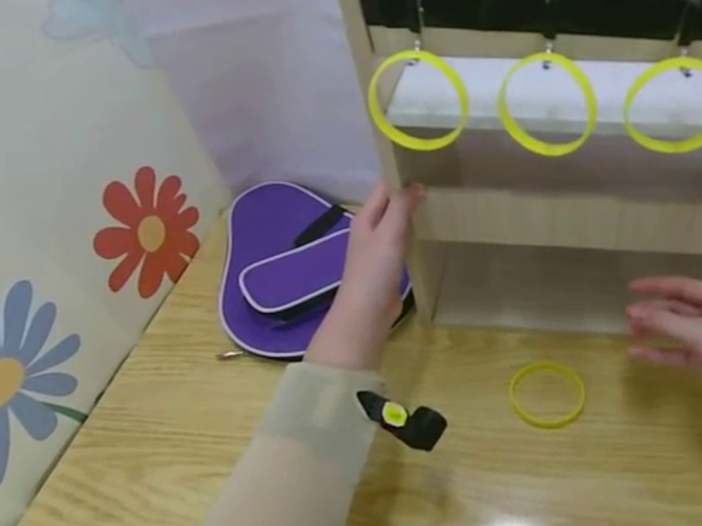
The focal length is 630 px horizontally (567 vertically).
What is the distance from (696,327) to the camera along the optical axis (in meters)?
0.410

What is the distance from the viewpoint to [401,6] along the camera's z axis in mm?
357

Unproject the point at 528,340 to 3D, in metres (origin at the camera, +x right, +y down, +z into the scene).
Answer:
(0.172, 0.086, 0.609)

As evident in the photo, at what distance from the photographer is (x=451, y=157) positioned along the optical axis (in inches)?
28.18

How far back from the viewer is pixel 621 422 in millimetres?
532

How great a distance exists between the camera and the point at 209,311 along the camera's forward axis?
2.356ft

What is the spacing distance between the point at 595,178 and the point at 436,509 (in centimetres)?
40.3

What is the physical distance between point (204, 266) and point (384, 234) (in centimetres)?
33.7

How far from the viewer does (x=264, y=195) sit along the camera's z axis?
81.4 centimetres

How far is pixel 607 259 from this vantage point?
621 mm

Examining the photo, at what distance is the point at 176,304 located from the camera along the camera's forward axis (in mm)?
735

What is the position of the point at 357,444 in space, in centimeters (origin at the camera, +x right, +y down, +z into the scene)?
(0.6, 12.9, 43.5)

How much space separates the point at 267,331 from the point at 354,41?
1.177 ft

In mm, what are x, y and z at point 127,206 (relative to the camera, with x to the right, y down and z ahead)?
(-210, -63, 679)

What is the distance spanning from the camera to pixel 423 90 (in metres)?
0.436
